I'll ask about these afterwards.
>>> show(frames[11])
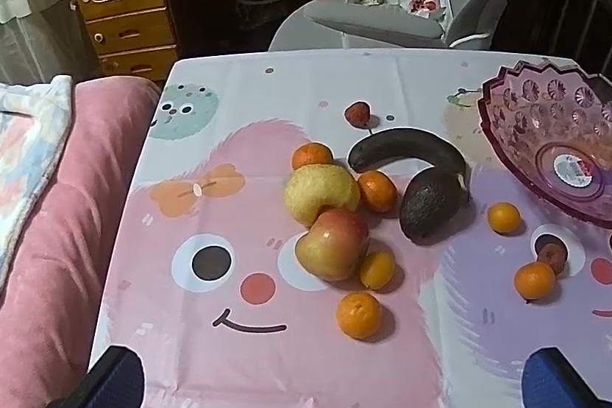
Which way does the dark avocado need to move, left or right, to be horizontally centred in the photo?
left
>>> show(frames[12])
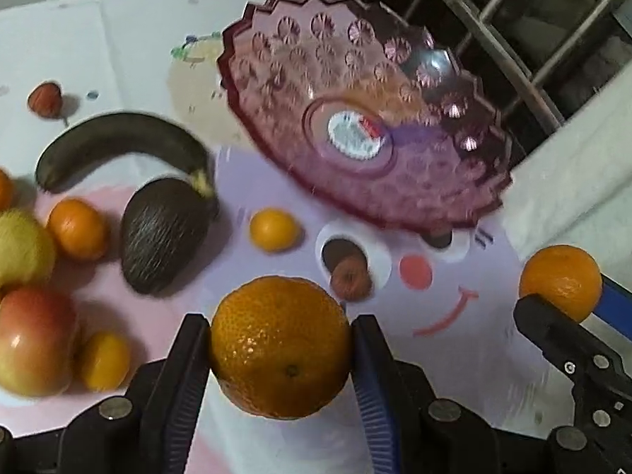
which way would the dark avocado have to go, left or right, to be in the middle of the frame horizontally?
right
